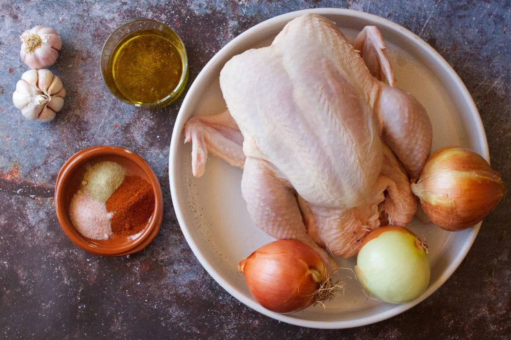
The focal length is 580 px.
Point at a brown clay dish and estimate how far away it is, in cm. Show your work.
Location: (73, 184)
Edges: (79, 151), (135, 251)
Size in pixels = √((135 - 79)² + (251 - 151)²) = 115 px
Actual size ≈ 11.6 cm
Distance = focal length × actual size / size in pixels = 580 × 11.6 / 115 = 58.5 cm
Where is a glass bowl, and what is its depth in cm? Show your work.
Location: (129, 32)
Edges: (109, 36), (184, 86)
Size in pixels = √((184 - 109)² + (86 - 36)²) = 90 px
Actual size ≈ 9.3 cm
Distance = focal length × actual size / size in pixels = 580 × 9.3 / 90 = 59.9 cm
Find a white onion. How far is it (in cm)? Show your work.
Location: (393, 264)
Edges: (373, 230), (413, 299)
Size in pixels = √((413 - 373)² + (299 - 230)²) = 80 px
Actual size ≈ 7.0 cm
Distance = focal length × actual size / size in pixels = 580 × 7.0 / 80 = 50.8 cm
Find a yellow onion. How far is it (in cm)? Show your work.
Location: (458, 188)
Edges: (411, 184), (504, 193)
Size in pixels = √((504 - 411)² + (193 - 184)²) = 93 px
Actual size ≈ 8.2 cm
Distance = focal length × actual size / size in pixels = 580 × 8.2 / 93 = 51.1 cm
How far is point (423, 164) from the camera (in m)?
0.534
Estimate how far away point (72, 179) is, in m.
0.594
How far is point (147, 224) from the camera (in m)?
0.590
